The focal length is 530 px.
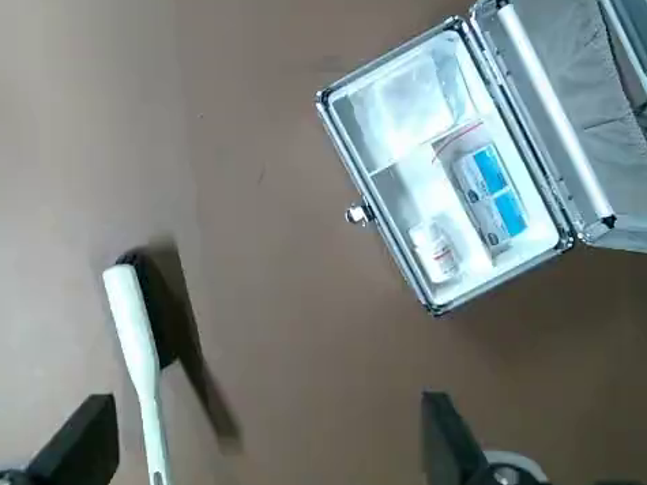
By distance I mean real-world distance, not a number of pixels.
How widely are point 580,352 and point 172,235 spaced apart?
513 millimetres

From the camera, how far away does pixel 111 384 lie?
0.660m

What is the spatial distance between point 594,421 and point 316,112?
50.5 cm

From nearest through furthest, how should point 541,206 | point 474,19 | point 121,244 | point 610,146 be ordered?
point 610,146 → point 474,19 → point 541,206 → point 121,244

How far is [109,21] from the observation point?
0.590 m

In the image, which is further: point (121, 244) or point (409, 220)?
point (121, 244)

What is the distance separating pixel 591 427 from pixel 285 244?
17.21 inches

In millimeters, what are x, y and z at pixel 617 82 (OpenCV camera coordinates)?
(220, -120, 396)

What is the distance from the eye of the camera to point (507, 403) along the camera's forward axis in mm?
663

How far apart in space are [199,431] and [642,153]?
0.567 m

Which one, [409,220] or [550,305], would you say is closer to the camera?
[409,220]

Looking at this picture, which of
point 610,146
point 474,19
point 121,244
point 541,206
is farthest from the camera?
point 121,244

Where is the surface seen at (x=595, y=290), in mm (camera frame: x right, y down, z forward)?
(324, 57, 642)

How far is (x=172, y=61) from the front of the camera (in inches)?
23.54

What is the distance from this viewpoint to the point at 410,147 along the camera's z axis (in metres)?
0.522

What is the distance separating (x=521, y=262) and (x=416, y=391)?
22.4cm

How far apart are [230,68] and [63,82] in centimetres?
20.1

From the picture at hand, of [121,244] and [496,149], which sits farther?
[121,244]

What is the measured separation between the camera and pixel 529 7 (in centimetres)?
45.0

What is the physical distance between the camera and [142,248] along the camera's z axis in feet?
2.073

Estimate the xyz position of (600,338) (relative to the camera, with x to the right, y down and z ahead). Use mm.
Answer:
(332, 115, 651)

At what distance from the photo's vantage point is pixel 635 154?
42.3 centimetres

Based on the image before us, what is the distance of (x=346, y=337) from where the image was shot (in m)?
0.650
